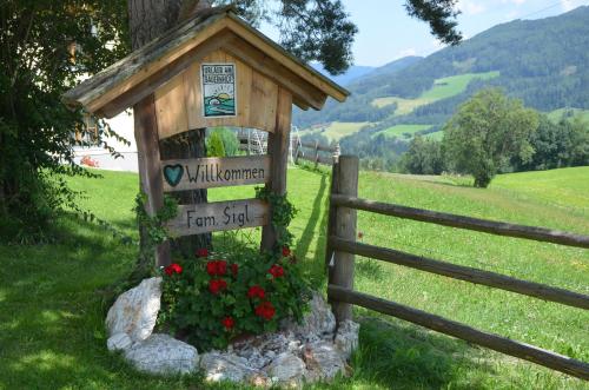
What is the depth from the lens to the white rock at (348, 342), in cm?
536.3
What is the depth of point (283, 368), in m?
4.719
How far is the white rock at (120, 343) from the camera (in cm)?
483.2
